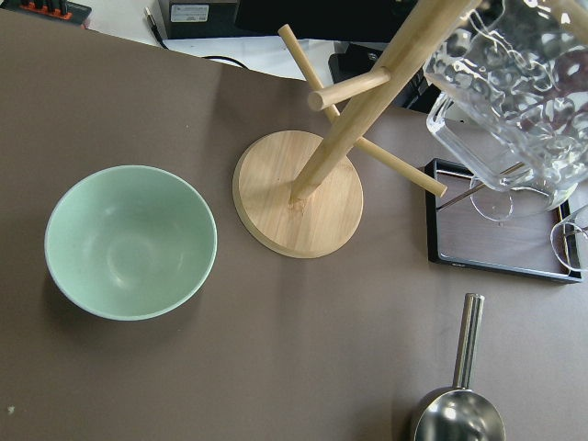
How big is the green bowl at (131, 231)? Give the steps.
True span: about 13.2 cm
Edge pixels: (130, 165), (130, 320)
Span in pixels = 320 - 165 = 155 px
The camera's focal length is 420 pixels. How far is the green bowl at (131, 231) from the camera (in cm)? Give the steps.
Distance from the camera = focal length * true span / span in pixels = 420 * 13.2 / 155 = 35.8 cm
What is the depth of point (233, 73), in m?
0.503
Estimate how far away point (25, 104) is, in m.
0.419
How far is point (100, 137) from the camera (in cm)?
43.1
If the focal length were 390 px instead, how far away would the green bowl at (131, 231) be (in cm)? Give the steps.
Distance from the camera = focal length * true span / span in pixels = 390 * 13.2 / 155 = 33.2 cm
